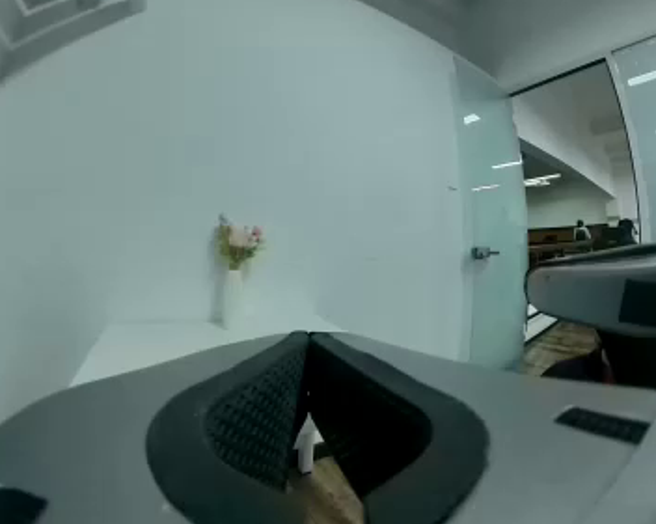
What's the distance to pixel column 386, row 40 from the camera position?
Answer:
52.5 in or so.
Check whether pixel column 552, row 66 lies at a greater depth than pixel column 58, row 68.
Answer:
Yes
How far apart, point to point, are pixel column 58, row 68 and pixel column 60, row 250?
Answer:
Somewhere around 27.1 in.
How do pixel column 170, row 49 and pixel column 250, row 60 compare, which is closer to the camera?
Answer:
It looks like pixel column 170, row 49 is nearer.
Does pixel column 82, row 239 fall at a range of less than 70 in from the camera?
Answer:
Yes
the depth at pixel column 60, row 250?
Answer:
Estimated at 28.7 in.
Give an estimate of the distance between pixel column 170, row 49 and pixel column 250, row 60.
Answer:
13.6 in or so.
